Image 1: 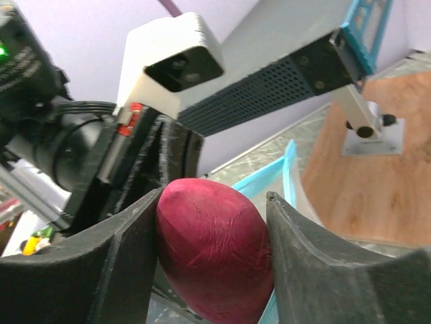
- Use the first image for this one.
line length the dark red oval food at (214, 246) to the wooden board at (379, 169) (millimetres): 454
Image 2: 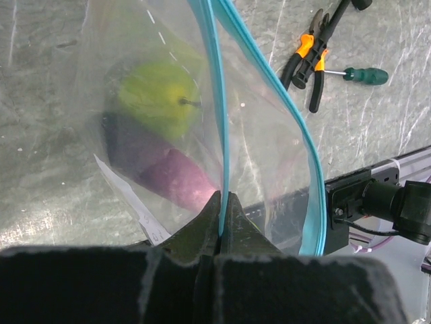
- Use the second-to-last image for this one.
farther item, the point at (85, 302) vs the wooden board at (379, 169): wooden board at (379, 169)
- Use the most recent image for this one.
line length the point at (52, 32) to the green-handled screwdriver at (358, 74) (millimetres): 398
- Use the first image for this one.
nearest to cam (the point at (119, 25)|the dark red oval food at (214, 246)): dark red oval food at (214, 246)
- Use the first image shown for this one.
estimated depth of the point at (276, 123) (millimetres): 757
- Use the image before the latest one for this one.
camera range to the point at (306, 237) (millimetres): 86
